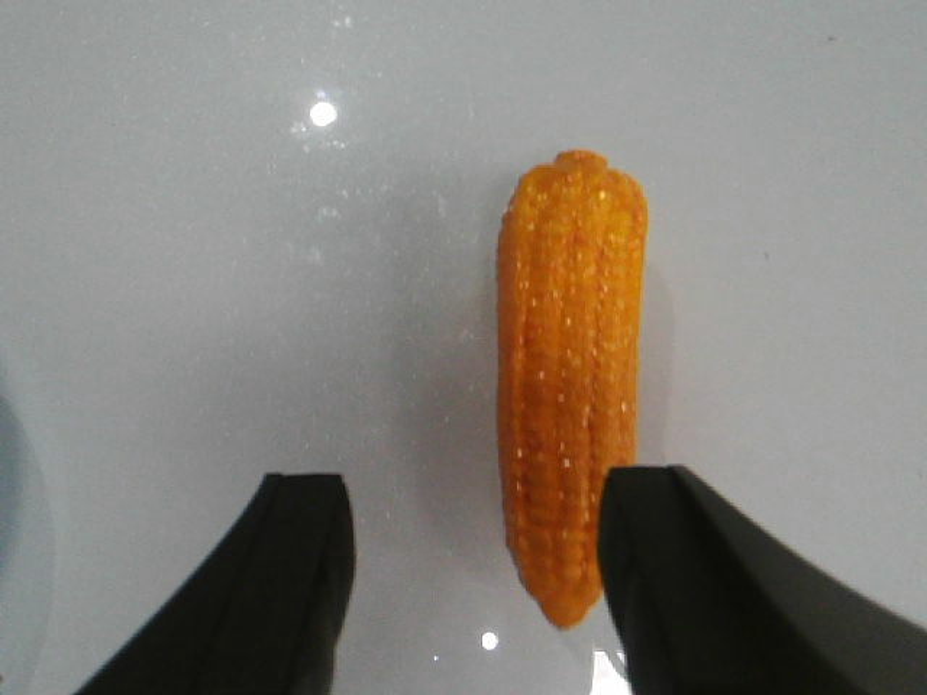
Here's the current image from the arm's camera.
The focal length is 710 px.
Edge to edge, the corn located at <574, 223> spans 3.9 cm.
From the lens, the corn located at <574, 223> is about 20.5 cm away.
